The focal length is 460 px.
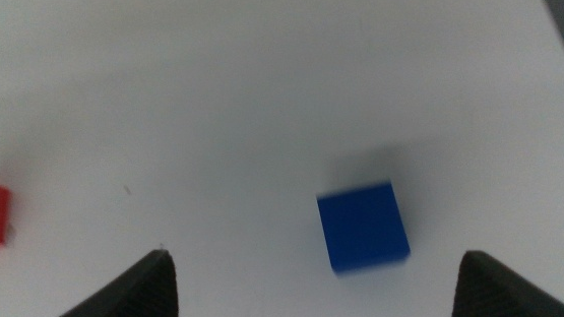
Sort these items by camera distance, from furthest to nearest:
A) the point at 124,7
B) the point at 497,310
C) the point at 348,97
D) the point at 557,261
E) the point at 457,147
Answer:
1. the point at 124,7
2. the point at 348,97
3. the point at 457,147
4. the point at 557,261
5. the point at 497,310

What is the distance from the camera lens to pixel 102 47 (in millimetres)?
440

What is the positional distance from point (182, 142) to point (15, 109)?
17.2 cm

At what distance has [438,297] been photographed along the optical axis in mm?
308

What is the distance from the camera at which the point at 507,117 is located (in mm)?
346

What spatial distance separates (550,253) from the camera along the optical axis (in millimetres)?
306

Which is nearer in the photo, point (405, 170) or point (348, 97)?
point (405, 170)

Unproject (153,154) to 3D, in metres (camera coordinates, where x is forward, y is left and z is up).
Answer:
(0.385, 0.107, 0.003)

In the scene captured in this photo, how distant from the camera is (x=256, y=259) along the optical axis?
1.108 ft

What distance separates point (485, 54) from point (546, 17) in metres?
0.06

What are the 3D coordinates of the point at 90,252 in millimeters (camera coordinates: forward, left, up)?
(362, 150, -74)

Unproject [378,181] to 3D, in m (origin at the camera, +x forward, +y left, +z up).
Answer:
(0.344, -0.072, -0.017)

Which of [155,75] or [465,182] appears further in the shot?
[155,75]

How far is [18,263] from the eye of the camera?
367 mm

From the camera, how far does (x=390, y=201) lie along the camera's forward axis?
0.29 metres

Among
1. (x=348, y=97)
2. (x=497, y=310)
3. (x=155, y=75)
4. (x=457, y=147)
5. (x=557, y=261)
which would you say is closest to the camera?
(x=497, y=310)

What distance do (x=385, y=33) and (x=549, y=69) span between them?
0.13 m

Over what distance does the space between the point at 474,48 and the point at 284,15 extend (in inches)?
6.47

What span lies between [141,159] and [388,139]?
0.20 meters

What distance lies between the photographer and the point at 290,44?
15.90 inches

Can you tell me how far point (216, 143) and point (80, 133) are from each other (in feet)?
0.41

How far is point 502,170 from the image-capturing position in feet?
1.09
